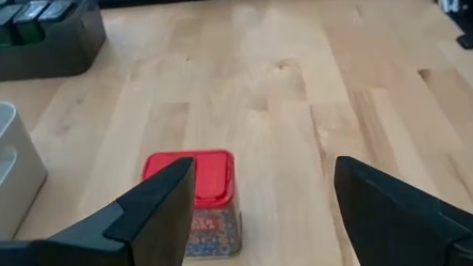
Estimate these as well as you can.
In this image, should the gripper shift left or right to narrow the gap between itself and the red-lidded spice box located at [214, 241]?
left
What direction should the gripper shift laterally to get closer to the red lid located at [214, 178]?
left
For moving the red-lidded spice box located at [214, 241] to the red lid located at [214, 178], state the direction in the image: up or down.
up
